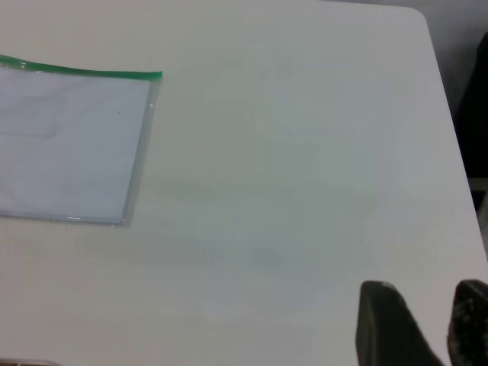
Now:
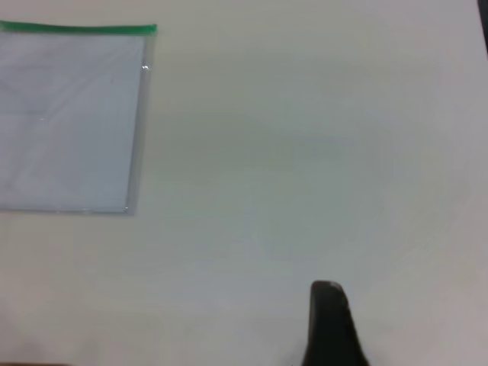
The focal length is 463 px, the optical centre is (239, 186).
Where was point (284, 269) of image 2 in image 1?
[269, 280]
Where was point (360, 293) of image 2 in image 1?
[341, 305]
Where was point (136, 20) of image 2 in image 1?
[144, 68]
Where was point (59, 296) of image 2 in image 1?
[49, 297]
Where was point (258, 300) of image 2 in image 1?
[244, 308]
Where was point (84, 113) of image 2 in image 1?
[90, 139]
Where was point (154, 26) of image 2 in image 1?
[160, 73]
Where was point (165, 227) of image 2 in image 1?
[158, 238]
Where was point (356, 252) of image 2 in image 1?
[337, 267]
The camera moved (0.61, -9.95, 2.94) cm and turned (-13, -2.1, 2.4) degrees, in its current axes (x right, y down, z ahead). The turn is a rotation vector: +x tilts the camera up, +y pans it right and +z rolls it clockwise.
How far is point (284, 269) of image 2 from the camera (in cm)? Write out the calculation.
Same point in image 1: (269, 280)
Lens distortion: small
Corrected for the turn = (269, 280) rotated by (13, 2.1, -2.4) degrees = (287, 172)
Disparity in y = 172 - 269 = -97 px
Pixels from centre = 172 - 186 = -14 px
Depth = (focal length × move down - pixels from centre × move ahead) / disparity = (463 × (-9.95) - (-14) × 2.94) / (-97) = (-4606.85 - (-41.16)) / (-97) = -4565.69 / (-97) = 47.1 cm
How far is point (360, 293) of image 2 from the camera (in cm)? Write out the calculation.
Same point in image 1: (341, 305)
Lens distortion: small
Corrected for the turn = (341, 305) rotated by (13, 2.1, -2.4) degrees = (358, 193)
Disparity in y = 193 - 293 = -100 px
Pixels from centre = 193 - 186 = 7 px
Depth = (focal length × move down - pixels from centre × move ahead) / disparity = (463 × (-9.95) - 7 × 2.94) / (-100) = (-4606.85 - 20.58) / (-100) = -4627.43 / (-100) = 46.3 cm
